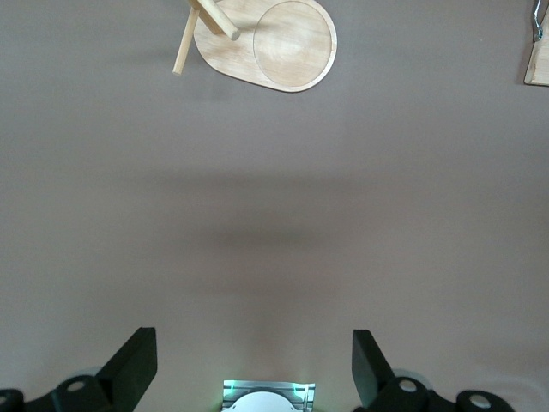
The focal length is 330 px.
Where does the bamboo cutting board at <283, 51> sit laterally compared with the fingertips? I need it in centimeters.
Probably 1.9 centimeters to the right.

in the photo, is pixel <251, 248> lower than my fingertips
No.

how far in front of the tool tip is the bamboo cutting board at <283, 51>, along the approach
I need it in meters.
Approx. 0.358 meters.

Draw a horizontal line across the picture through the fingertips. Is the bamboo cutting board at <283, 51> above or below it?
The bamboo cutting board at <283, 51> appears above the fingertips in the picture.

